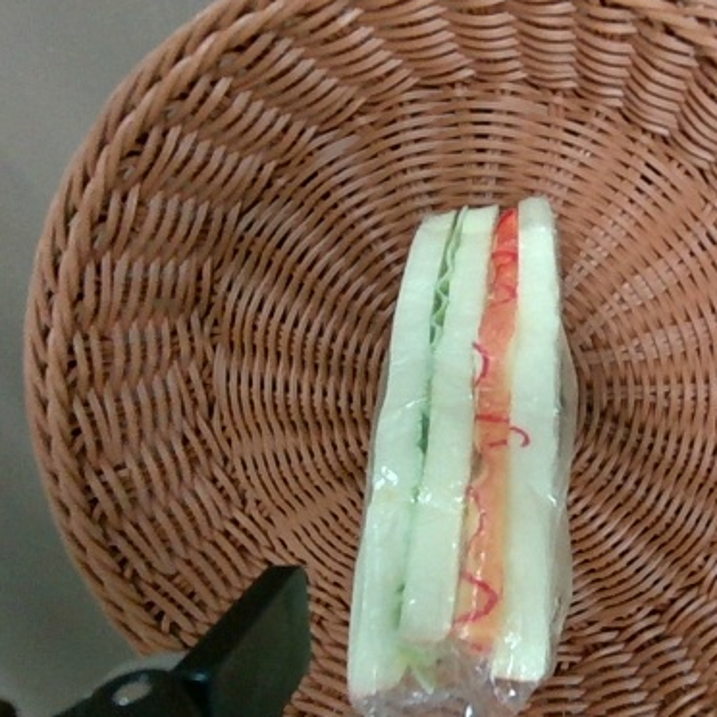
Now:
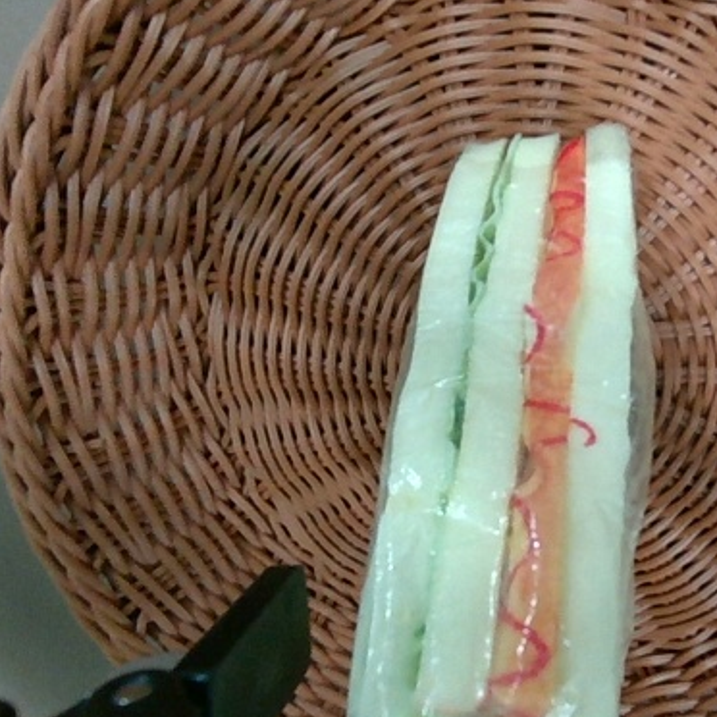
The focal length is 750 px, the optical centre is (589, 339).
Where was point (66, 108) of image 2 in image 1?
[103, 202]
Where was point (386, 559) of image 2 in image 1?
[373, 537]
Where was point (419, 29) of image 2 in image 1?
[382, 125]
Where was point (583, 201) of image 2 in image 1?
[516, 259]
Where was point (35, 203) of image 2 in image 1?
[77, 277]
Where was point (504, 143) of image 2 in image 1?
[454, 214]
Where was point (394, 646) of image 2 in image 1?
[382, 599]
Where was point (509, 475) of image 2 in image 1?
[464, 470]
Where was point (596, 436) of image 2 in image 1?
[529, 439]
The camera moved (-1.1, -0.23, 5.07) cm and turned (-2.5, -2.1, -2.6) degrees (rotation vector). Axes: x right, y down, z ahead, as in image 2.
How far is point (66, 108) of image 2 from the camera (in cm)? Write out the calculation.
In image 1: (103, 202)
Lens distortion: small
Without the rotation = (103, 202) rotated by (2.5, 2.1, 2.6) degrees = (144, 150)
Disparity in x = 144 - 66 = 78 px
Pixels from centre = 144 - 589 = -445 px
Depth = (focal length · move right - pixels from centre · move ahead) / disparity = (750 · (-1.1) - (-445) · 5.07) / 78 = (-825 - (-2256.15)) / 78 = 1431.15 / 78 = 18.3 cm
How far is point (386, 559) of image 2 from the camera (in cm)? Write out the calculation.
In image 1: (373, 537)
Lens distortion: small
Without the rotation = (373, 537) rotated by (2.5, 2.1, 2.6) degrees = (397, 491)
Disparity in y = 491 - 559 = -68 px
Pixels from centre = 491 - 339 = 152 px
Depth = (focal length · move down - pixels from centre · move ahead) / disparity = (750 · (-0.23) - 152 · 5.07) / (-68) = (-172.5 - 770.64) / (-68) = -943.14 / (-68) = 13.9 cm
